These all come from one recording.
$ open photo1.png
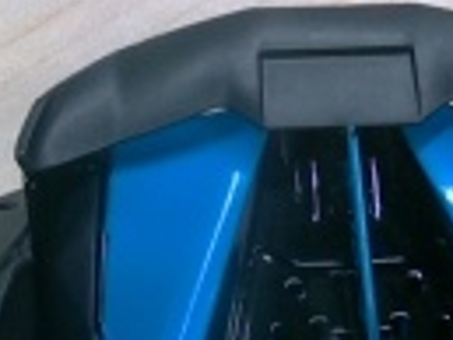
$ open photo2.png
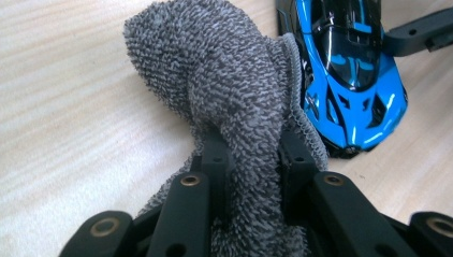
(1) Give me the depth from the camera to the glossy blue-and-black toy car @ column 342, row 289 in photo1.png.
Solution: 7.4 cm
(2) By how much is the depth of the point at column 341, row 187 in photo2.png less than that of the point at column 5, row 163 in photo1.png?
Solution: 5.1 cm
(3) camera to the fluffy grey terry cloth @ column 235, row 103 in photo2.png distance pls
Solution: 7.6 cm
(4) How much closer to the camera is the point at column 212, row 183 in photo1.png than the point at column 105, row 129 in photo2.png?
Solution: 3.7 cm
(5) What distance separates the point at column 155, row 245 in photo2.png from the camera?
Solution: 4.7 cm
